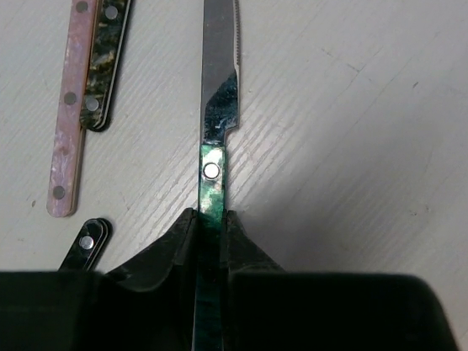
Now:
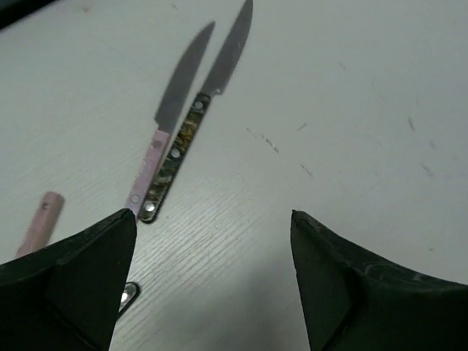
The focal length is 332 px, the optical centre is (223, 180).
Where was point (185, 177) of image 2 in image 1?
[137, 47]
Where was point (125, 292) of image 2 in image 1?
[89, 236]
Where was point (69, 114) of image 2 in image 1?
out of view
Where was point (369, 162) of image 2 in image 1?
out of view
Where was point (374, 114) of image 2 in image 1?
out of view
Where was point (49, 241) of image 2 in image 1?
out of view
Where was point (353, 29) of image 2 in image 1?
out of view
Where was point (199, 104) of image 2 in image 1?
out of view
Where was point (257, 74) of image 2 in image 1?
out of view
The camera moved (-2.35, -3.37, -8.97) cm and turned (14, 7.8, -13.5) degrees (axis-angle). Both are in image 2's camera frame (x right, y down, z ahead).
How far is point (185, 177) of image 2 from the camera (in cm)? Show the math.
In image 1: (137, 47)
Lens distortion: small
Corrected for the turn = (137, 47) rotated by (-14, -7.8, 13.5) degrees = (119, 110)
Parallax in y = 110 - 177 = -67 px
Pixels from centre = 110 - 180 = -70 px
Depth = (focal length × move down - pixels from centre × move ahead) / parallax = (332 × (-3.37) - (-70) × (-8.97)) / (-67) = (-1118.84 - 627.9) / (-67) = -1746.74 / (-67) = 26.1 cm
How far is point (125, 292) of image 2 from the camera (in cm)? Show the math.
In image 1: (89, 236)
Lens distortion: small
Corrected for the turn = (89, 236) rotated by (-14, -7.8, 13.5) degrees = (1, 287)
Parallax in x = 1 - 125 = -124 px
Pixels from centre = 1 - 223 = -222 px
Depth = (focal length × move right - pixels from centre × move ahead) / parallax = (332 × (-2.35) - (-222) × (-8.97)) / (-124) = (-780.2 - 1991.34) / (-124) = -2771.54 / (-124) = 22.4 cm
